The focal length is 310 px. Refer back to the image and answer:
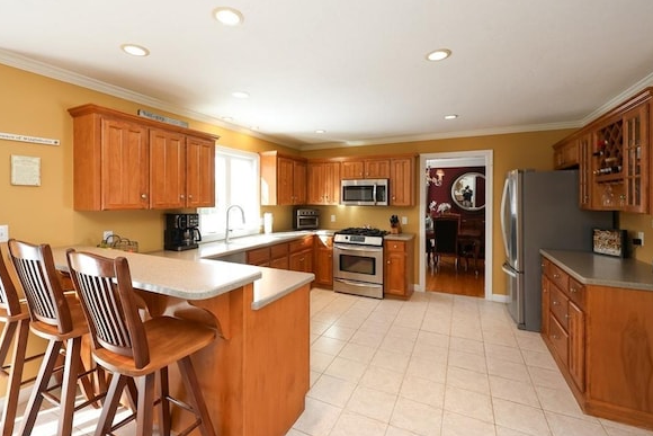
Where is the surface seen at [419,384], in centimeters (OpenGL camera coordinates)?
(73, -133, -251)

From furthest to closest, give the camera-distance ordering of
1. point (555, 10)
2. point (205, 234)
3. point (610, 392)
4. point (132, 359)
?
point (205, 234)
point (610, 392)
point (555, 10)
point (132, 359)

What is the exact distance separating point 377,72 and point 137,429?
2740mm

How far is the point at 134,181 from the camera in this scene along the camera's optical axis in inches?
104

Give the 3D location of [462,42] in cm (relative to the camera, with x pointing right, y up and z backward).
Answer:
(89, 116, -209)

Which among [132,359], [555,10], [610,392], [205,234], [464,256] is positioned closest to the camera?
[132,359]

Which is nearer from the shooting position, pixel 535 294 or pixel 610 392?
pixel 610 392

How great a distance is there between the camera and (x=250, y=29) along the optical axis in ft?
6.20

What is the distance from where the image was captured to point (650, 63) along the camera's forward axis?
8.12 ft

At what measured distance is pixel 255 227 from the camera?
485cm

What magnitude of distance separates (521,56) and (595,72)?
0.85m

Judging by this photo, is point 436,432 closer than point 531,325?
Yes

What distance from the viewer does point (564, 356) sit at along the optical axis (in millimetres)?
2628

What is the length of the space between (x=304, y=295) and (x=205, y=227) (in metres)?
2.36

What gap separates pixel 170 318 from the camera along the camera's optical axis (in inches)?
66.6

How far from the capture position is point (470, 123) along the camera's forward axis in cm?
424

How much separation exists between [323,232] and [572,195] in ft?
10.6

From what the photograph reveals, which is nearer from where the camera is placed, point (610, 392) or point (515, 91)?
point (610, 392)

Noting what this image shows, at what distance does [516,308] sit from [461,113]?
2.35 meters

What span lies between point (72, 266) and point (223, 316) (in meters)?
0.69

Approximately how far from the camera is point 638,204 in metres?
2.33

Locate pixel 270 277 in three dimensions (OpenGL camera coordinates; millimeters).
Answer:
(-385, -407, -2102)

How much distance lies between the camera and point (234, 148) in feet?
14.3
